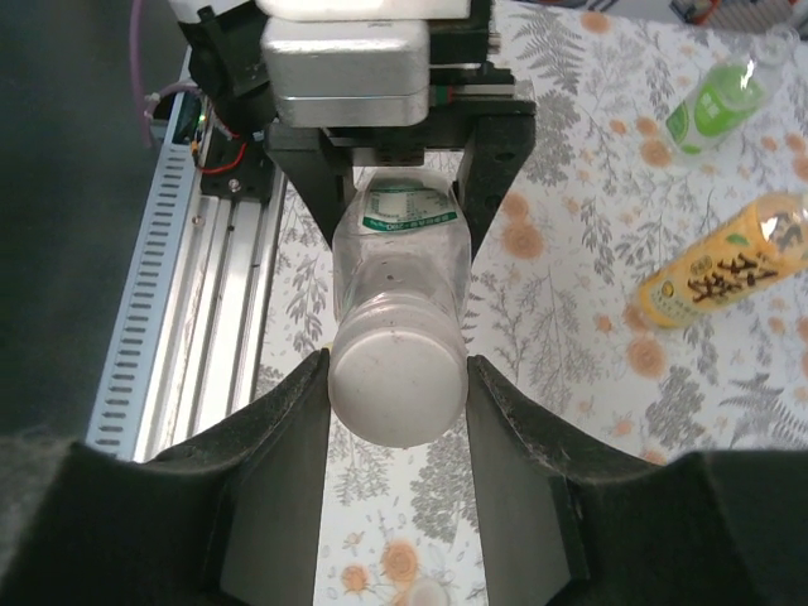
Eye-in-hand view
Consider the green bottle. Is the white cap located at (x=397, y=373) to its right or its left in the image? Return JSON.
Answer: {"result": "left"}
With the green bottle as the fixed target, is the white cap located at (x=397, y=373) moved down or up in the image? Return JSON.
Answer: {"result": "up"}
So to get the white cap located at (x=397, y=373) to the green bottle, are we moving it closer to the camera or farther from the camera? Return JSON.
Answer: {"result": "farther"}
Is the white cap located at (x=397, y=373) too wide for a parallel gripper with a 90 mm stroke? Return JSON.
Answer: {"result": false}
